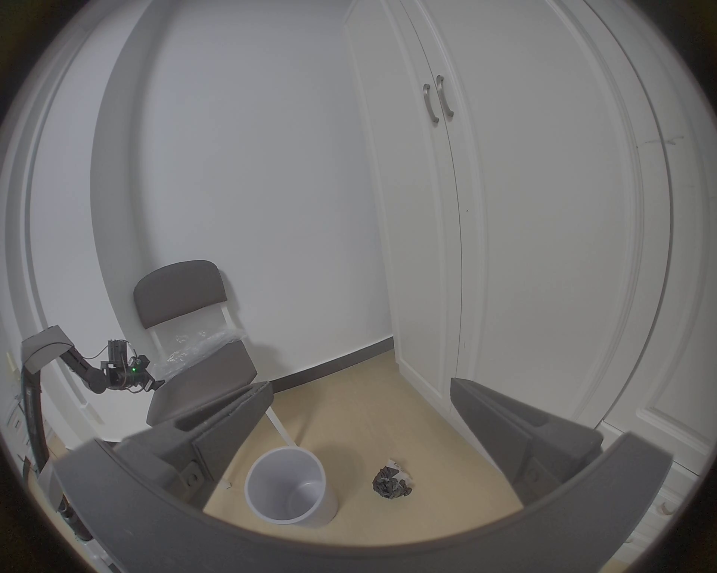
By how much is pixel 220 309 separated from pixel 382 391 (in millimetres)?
870

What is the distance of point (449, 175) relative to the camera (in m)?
0.38

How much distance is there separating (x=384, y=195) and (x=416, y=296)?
380mm

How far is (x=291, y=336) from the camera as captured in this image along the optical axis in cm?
93.7

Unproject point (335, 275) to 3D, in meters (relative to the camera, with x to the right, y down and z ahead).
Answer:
(-0.115, -0.059, 0.954)

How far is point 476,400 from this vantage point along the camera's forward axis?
0.07m

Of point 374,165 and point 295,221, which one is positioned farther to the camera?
point 295,221

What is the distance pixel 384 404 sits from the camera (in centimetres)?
81.5

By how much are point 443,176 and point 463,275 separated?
0.24 metres

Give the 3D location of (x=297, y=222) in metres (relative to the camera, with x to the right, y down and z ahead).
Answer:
(-0.277, -0.296, 0.824)

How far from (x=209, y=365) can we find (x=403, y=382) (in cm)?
87.6

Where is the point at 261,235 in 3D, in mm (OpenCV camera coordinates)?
(-426, -230, 778)

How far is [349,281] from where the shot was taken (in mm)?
991

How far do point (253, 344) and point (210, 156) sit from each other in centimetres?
89.7

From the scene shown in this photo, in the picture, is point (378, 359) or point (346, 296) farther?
point (378, 359)

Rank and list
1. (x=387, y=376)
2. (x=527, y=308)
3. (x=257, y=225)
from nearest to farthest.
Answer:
(x=527, y=308)
(x=257, y=225)
(x=387, y=376)

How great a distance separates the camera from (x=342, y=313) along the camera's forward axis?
1018mm

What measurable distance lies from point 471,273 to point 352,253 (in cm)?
64.2

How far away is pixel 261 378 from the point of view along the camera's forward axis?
0.91 metres

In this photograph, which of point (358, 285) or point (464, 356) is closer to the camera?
point (464, 356)

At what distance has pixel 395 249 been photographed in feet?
2.28

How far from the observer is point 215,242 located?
70.4 centimetres

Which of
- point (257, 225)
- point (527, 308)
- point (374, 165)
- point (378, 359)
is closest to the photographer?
point (527, 308)
